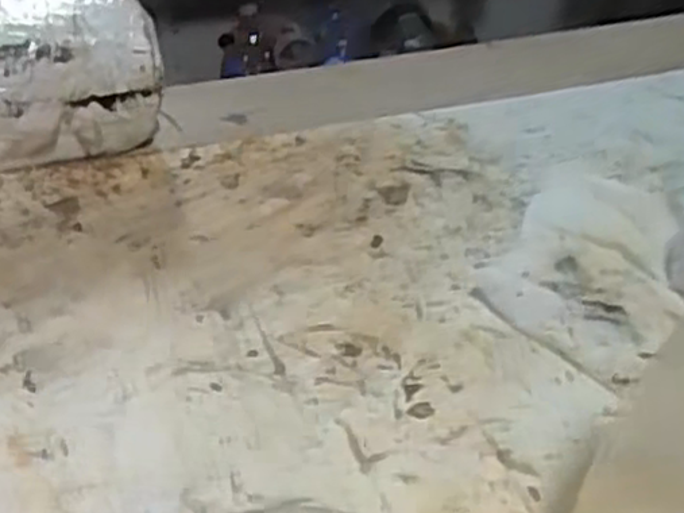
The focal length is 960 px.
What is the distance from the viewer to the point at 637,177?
72.1 centimetres

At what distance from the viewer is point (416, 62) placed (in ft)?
2.73

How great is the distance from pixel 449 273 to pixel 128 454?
0.24m

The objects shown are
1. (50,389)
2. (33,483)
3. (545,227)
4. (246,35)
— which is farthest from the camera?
(246,35)

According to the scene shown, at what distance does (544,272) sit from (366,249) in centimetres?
10.7

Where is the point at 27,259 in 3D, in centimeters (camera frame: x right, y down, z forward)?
(-19.9, 0.2, 58.9)

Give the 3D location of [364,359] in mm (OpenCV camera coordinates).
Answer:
(11, 59, 559)

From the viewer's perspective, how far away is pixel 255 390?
0.53 metres

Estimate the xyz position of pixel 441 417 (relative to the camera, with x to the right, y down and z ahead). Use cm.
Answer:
(5.0, 8.5, 52.9)

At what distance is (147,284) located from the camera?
23.29 inches

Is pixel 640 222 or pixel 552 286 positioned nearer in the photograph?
pixel 552 286

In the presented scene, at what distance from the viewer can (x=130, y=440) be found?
19.32 inches

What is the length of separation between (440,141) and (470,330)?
0.20m

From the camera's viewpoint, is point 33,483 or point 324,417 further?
point 324,417

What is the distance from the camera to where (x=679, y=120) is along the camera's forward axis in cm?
78.5

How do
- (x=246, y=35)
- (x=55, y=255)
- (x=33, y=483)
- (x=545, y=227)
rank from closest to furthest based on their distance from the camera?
(x=33, y=483) → (x=55, y=255) → (x=545, y=227) → (x=246, y=35)

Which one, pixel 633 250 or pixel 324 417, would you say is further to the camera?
pixel 633 250

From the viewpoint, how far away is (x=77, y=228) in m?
0.62

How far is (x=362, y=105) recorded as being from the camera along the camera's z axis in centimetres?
77.1

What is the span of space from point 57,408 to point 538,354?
10.62 inches

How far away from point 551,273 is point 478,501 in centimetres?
17.9

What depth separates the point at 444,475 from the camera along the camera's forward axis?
50.2cm

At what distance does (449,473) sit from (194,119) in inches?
15.06
